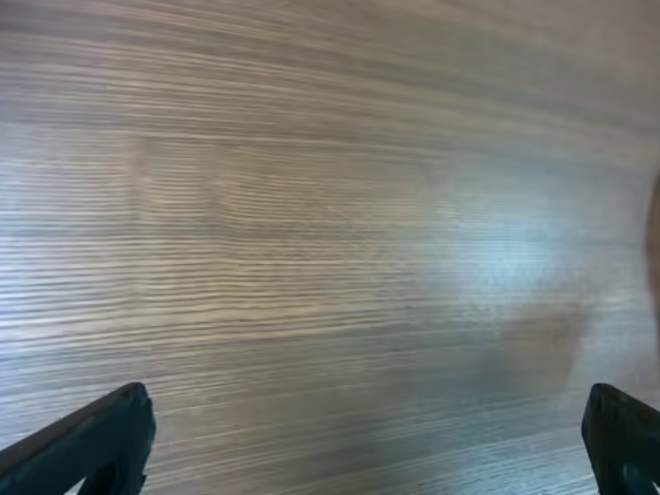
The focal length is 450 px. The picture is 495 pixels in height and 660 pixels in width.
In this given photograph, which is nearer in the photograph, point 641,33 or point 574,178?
point 574,178

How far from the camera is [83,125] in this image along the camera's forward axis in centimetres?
22.0

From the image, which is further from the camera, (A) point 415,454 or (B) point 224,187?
(A) point 415,454

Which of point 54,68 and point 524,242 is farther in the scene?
point 524,242

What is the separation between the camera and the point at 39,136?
21.4 centimetres

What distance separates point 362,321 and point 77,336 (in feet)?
0.459

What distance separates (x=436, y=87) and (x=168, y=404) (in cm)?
24.6

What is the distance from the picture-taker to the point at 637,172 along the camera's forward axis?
0.357 metres

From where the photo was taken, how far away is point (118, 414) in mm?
87

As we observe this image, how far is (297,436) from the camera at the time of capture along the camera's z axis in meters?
0.238

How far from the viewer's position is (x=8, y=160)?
0.688 feet

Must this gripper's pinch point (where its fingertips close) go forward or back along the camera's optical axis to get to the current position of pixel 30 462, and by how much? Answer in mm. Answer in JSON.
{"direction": "back", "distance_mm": 28}

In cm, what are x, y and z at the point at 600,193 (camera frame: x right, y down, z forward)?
(21.7, -4.4, 33.8)

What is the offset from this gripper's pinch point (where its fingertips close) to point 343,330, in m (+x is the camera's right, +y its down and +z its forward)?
(0.000, 0.013, 0.158)

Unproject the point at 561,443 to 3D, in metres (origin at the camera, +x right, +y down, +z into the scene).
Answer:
(0.164, 0.139, 0.299)

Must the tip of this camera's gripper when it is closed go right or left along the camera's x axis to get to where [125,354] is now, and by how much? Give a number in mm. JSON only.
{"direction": "left", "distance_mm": 102}

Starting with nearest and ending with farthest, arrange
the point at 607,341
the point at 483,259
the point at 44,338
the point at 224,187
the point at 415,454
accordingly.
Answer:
1. the point at 44,338
2. the point at 224,187
3. the point at 415,454
4. the point at 483,259
5. the point at 607,341

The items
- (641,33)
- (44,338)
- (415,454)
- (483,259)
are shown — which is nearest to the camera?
(44,338)

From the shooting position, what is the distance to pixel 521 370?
293mm

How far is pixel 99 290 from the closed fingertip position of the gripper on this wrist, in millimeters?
166

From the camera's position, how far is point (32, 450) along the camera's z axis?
69 mm

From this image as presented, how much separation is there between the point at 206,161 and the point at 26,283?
0.097 m

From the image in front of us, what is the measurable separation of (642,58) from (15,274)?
487 millimetres

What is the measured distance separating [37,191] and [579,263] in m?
0.341

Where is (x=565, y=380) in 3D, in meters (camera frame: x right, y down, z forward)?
(0.170, 0.096, 0.306)

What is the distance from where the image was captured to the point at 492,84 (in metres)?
0.310

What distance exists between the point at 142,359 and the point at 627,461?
20.1cm
